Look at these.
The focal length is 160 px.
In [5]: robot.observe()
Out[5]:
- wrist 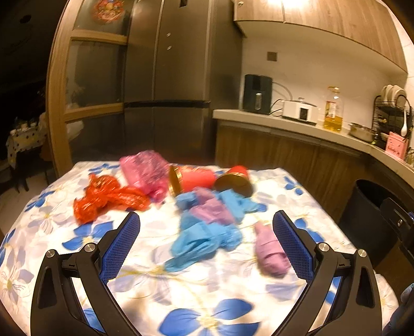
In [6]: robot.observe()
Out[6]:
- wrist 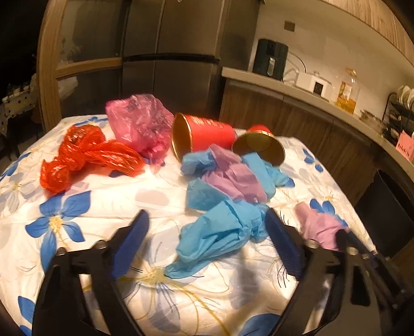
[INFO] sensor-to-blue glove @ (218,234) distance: 0.115m.
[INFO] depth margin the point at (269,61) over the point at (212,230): 0.705m.
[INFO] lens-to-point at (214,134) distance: 0.223m.
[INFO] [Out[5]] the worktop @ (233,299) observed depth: 0.138m.
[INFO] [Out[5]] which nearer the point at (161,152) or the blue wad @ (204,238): The blue wad @ (204,238).
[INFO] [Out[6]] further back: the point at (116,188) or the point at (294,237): The point at (116,188).
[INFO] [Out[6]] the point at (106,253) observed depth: 0.061m.
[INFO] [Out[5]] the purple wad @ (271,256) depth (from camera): 0.168m.
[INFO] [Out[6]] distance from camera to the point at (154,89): 0.833m.
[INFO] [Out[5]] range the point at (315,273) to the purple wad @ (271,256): 0.139m.
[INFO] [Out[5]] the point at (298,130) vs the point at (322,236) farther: The point at (298,130).
